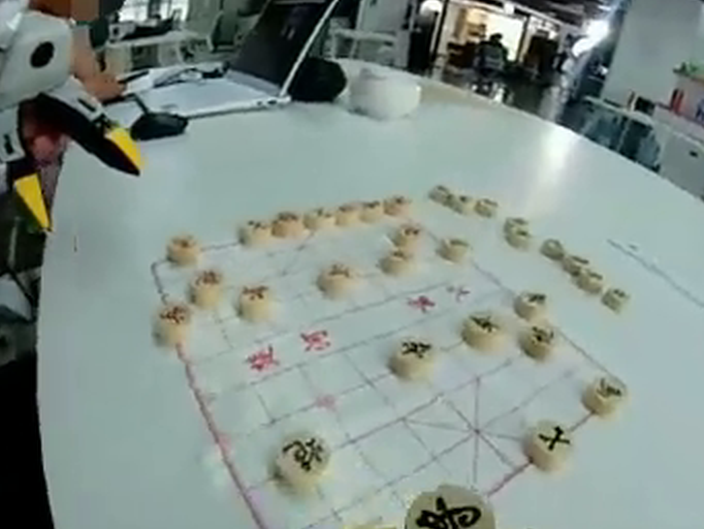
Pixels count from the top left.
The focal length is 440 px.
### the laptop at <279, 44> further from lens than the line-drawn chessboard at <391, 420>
yes

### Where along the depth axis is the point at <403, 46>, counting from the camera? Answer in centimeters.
568.7 centimeters

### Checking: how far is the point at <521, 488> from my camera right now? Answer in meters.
0.185 meters

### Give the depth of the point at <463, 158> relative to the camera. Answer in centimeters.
64.4 centimeters

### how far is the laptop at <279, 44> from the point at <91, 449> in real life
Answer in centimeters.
86.6 centimeters

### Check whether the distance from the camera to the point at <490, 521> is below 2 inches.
no

